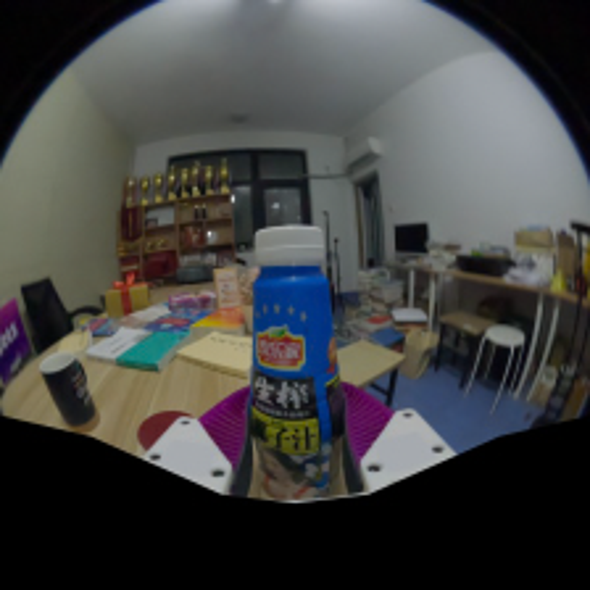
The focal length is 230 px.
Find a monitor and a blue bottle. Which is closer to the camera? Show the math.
Monitor: pixel (412, 238), depth ~ 241.8 cm
Blue bottle: pixel (296, 393), depth ~ 9.5 cm
Comparison: 9.5 < 241.8
Closer: blue bottle
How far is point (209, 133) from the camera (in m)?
2.781
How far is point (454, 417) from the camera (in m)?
0.961
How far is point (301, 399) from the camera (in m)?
0.095
